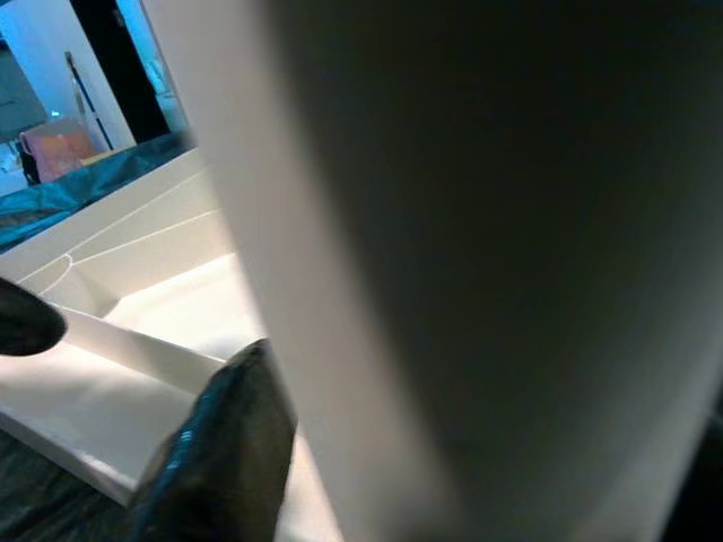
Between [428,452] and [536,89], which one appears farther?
[428,452]

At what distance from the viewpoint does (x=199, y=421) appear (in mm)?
66

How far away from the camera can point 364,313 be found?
67mm

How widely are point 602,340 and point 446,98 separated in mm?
45

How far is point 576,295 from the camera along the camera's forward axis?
6.6 centimetres

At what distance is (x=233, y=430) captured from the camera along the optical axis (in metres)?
0.066

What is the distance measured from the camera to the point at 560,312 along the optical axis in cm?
6.3

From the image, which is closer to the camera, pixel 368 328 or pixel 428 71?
pixel 428 71

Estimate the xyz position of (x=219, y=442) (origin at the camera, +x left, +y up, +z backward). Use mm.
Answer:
(20, -25, -65)

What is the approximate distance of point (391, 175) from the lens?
0.186 ft

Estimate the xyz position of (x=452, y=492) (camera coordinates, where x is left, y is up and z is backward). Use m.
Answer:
(-0.014, -0.035, -0.071)

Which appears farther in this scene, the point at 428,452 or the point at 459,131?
the point at 428,452

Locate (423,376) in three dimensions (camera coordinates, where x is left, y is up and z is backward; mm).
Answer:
(-9, -16, -66)

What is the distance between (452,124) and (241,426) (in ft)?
0.168

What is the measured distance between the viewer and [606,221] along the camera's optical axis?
0.066 metres

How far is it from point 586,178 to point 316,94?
0.034 m

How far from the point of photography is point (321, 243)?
0.062 meters

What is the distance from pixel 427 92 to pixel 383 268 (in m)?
0.024

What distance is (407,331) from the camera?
64 mm

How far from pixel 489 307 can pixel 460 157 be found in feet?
0.071
